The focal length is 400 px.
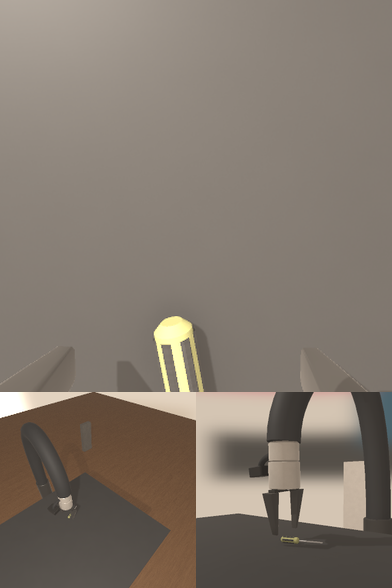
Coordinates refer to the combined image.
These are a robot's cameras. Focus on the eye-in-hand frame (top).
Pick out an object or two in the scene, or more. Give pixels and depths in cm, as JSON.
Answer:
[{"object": "screwdriver", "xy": [182, 376], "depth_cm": 13.9}]

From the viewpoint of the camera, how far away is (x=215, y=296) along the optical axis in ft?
0.491

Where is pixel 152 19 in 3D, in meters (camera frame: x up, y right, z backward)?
(0.061, -0.015, -0.137)

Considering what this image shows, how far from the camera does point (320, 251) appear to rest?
0.483 ft

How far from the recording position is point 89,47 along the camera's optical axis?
0.139 m

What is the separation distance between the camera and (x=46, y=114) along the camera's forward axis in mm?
142

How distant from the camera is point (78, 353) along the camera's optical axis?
153 mm

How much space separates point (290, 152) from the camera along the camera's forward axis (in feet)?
0.468

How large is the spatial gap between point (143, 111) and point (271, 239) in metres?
0.066

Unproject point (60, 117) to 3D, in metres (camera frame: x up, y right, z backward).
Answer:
(0.028, -0.047, -0.142)

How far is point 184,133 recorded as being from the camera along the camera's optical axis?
0.466 ft

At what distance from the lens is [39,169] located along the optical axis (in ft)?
0.473
